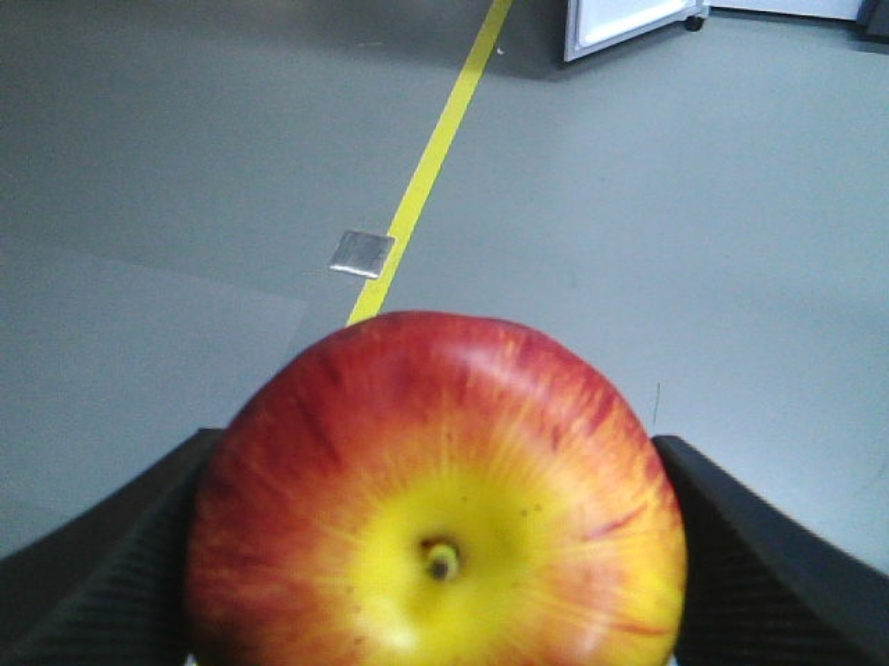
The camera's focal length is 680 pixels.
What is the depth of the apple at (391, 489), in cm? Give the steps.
True size ~ 7.1 cm
Opposite edges: (199, 489), (671, 489)
Apparent size = 671 - 199 = 472 px
Distance = focal length * true size / apparent size = 680 * 7.1 / 472 = 10.2 cm
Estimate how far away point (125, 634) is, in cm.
8.7
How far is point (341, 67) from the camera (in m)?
1.832
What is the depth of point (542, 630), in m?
0.091
